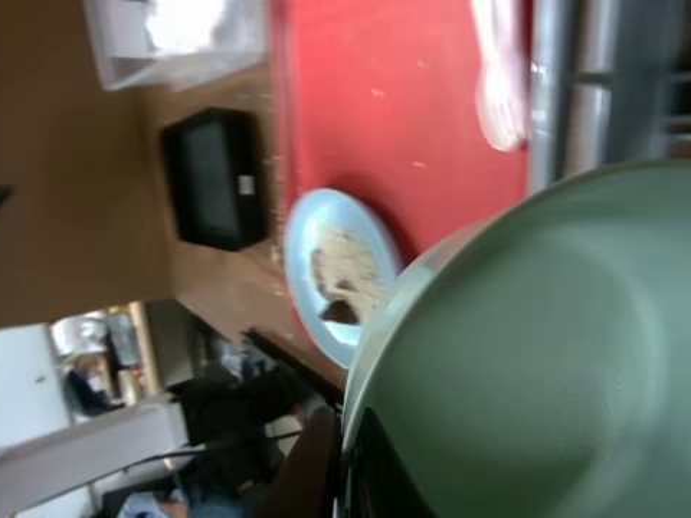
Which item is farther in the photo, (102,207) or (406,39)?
(102,207)

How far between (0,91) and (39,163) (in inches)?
4.92

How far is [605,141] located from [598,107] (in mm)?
16

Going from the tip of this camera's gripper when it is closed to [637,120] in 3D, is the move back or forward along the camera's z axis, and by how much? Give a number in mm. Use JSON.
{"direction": "forward", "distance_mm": 117}

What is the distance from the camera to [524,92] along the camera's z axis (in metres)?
0.279

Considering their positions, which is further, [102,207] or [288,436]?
[102,207]

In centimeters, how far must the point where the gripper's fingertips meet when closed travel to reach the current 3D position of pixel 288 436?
51.3

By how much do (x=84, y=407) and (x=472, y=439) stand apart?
2281mm

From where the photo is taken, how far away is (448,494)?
0.131 meters

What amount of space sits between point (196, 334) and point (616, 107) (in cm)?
221.1

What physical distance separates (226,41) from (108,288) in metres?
0.591

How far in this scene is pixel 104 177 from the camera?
883mm

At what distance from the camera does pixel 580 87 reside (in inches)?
7.38

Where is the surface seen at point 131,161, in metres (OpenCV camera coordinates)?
(-0.417, -0.190, 0.907)

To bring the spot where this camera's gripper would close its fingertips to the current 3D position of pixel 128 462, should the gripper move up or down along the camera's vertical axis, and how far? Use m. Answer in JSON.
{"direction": "down", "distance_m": 0.173}

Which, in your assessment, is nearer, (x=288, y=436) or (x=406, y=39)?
(x=406, y=39)

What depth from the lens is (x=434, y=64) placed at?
33.3 centimetres

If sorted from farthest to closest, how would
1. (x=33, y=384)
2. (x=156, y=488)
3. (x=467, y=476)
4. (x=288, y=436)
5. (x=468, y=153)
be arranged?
(x=156, y=488)
(x=33, y=384)
(x=288, y=436)
(x=468, y=153)
(x=467, y=476)

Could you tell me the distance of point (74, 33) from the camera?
810 millimetres

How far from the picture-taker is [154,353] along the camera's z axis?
2.028 m

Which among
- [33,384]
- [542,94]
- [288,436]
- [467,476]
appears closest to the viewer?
[467,476]

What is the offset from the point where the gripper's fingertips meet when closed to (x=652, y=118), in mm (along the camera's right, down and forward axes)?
(146, -101, 123)

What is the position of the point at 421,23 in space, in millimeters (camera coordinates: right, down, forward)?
(55, -169, 334)

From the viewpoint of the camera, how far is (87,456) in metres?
0.452

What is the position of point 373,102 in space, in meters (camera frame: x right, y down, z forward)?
(0.024, -0.131, 0.392)

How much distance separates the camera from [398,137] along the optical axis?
0.378 meters

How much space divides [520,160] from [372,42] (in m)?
0.165
